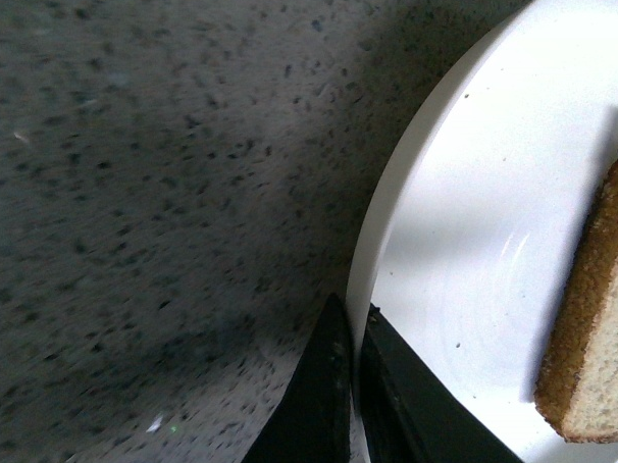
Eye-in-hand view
Say whether the bread at (604, 331) is located less than 70 millimeters from the camera that shot this. (yes/no)
=> No
How much distance separates the camera from the spot at pixel (181, 168)?
=> 85 millimeters
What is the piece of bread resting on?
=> The bread is resting on a white plate.
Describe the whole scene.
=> A white plate holding a piece of bread with a brown crust sits on a dark, speckled surface. The plate is partly cut off at the right side of the view. Black gripper fingers reach in from the bottom, at the plate's rim.
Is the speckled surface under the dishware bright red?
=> No, it is dark grey.
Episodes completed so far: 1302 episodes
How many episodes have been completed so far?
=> 1302 episodes
Estimate depth: the plate at (458, 208).
=> 115 millimeters
